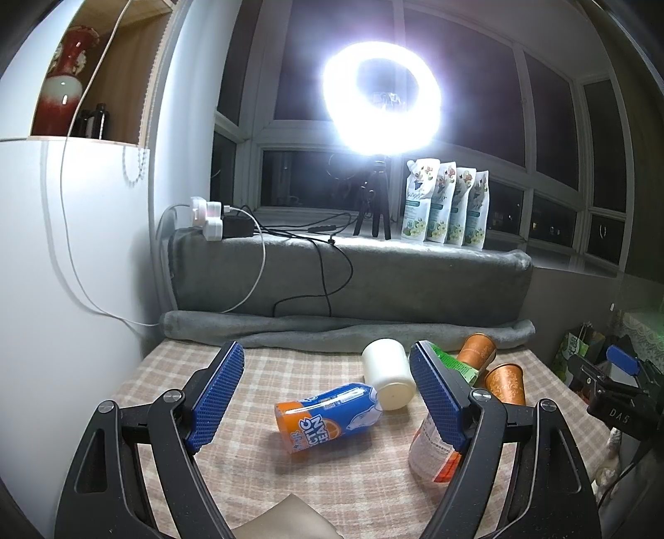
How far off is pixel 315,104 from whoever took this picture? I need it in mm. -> Approximately 1026 mm.
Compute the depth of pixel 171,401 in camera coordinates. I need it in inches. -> It's roughly 2.8 in from the lens.
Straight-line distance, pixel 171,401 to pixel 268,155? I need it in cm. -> It's about 125.1 cm.
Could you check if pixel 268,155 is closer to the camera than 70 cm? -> Nope.
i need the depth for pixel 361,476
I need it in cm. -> 22.1 cm or so.
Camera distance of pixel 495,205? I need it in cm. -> Roughly 119.7 cm.
